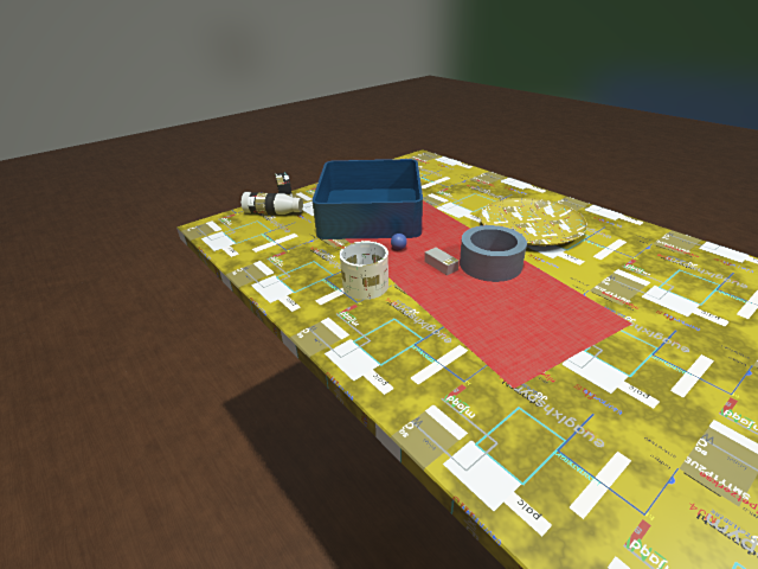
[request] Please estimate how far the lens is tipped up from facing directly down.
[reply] Approx. 55°.
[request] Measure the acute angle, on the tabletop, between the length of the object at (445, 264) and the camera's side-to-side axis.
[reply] Approx. 54°.
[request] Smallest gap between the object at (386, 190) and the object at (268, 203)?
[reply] Approx. 41 mm.
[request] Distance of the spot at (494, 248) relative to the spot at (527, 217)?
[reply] Approx. 159 mm.
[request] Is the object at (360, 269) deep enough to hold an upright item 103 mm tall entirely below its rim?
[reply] No.
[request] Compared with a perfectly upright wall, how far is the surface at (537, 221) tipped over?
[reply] Approx. 90°.
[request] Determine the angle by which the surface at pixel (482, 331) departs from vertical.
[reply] Approx. 90°.
